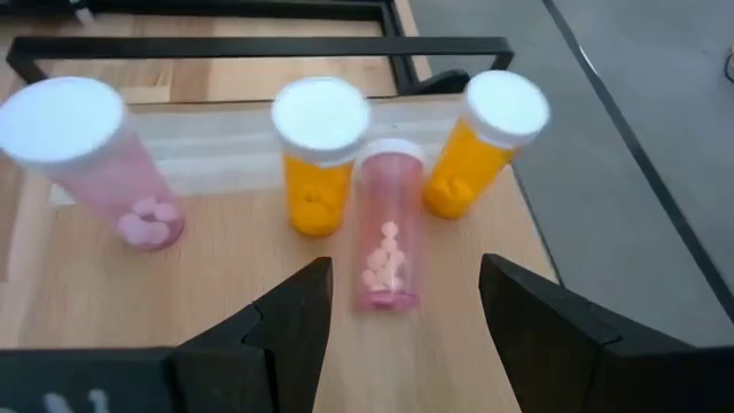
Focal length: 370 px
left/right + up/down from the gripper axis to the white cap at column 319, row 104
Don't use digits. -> Left twenty-four millimetres, up forty-seven millimetres
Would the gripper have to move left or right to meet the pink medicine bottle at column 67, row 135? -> Left
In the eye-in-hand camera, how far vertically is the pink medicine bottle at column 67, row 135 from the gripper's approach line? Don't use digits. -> Up forty-two millimetres
